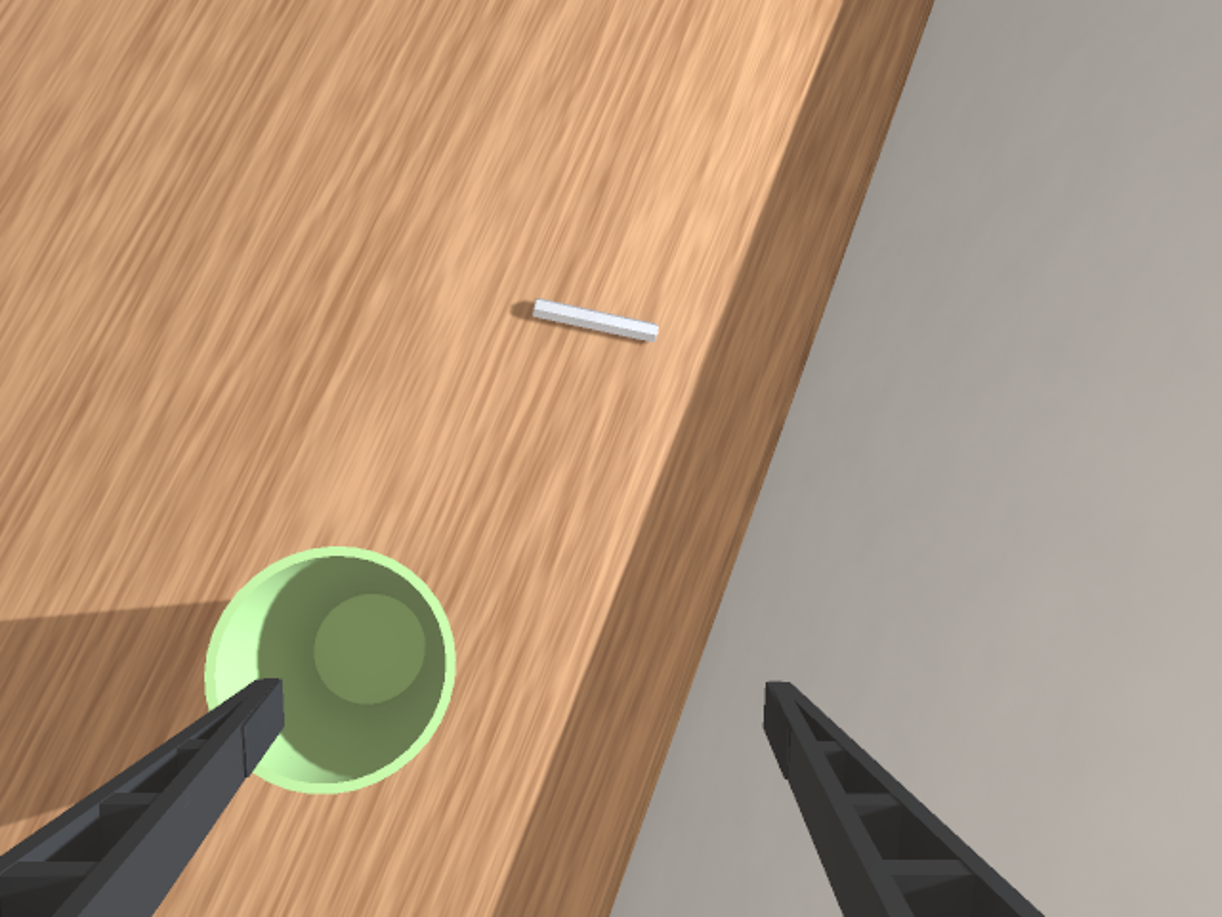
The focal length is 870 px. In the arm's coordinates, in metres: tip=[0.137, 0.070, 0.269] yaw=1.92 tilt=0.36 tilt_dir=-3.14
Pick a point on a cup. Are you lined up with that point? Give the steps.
Cup: at (338, 665)
Where the gripper would land: (493, 646)
Gap right in the picture ≈ -0.064 m
Gap up in the picture ≈ -0.009 m
Picture right, in the arm's axes = (cos(yaw), sin(yaw)) = (cos(1.92), sin(1.92)) = (-0.342, 0.940)
Picture up, in the arm's axes = (-sin(yaw), cos(yaw)) = (-0.940, -0.342)
Move = gap right * picture right + gap up * picture up = -0.064 * (-0.342, 0.940) + (-0.009) * (-0.940, -0.342) = (0.030, -0.057) m
Goal = tip + move = (0.137, 0.070) + (0.030, -0.057) = (0.167, 0.013) m
Distance to move = sqrt(0.030^2 + (-0.057)^2) = 0.064 m
Lined up (within 0.02 m)? 0.064 >= 0.02, so no
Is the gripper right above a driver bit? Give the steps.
Driver bit: at (594, 319)
Where the gripper would land: (493, 646)
Gap right in the picture ≈ 0.042 m
Gap up in the picture ≈ 0.148 m
Picture right, in the arm's axes = (cos(yaw), sin(yaw)) = (cos(1.92), sin(1.92)) = (-0.342, 0.940)
Picture up, in the arm's axes = (-sin(yaw), cos(yaw)) = (-0.940, -0.342)
Move = gap right * picture right + gap up * picture up = 0.042 * (-0.342, 0.940) + 0.148 * (-0.940, -0.342) = (-0.153, -0.011) m
Goal = tip + move = (0.137, 0.070) + (-0.153, -0.011) = (-0.016, 0.059) m
Distance to move = sqrt((-0.153)^2 + (-0.011)^2) = 0.153 m
Lined up (within 0.02 m)? 0.153 >= 0.02, so no
